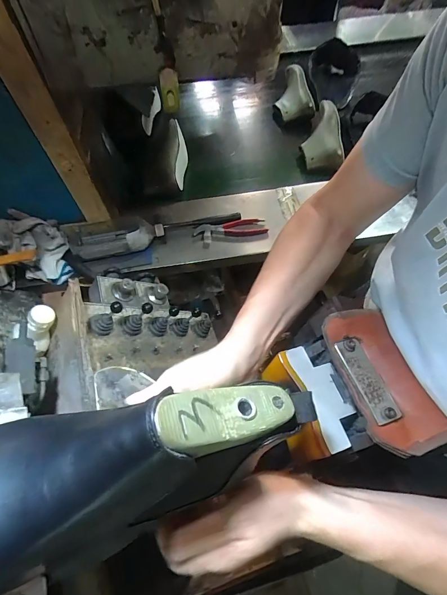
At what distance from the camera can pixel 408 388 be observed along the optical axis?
31.3 centimetres

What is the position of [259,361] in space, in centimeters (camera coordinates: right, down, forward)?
(4.0, 7.2, 35.6)

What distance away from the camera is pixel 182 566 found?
25.4 cm

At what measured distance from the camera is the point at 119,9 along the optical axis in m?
0.490

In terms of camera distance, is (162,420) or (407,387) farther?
(407,387)

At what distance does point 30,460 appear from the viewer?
200 mm

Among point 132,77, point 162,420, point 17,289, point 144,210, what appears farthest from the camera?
point 144,210

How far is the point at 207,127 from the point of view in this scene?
1244 millimetres

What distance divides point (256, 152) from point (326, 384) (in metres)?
1.020

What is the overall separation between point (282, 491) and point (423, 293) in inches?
8.62

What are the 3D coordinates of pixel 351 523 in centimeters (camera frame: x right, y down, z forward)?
(11.0, 19.4, 27.5)

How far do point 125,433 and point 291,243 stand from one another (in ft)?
0.947

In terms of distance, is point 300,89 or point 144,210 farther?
point 300,89

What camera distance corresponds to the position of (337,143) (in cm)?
101.8

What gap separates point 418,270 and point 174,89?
1.720 feet

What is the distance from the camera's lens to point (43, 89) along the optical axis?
56.1cm

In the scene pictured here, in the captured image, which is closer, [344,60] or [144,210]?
[144,210]

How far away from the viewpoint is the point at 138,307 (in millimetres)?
695

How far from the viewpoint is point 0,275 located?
751mm

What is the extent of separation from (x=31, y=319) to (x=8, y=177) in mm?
354

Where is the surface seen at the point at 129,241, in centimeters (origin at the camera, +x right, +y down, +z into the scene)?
(-24.0, -14.3, 81.9)

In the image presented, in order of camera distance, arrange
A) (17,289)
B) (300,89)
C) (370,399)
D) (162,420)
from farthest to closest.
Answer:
(300,89), (17,289), (370,399), (162,420)

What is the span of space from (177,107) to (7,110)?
30.6 centimetres
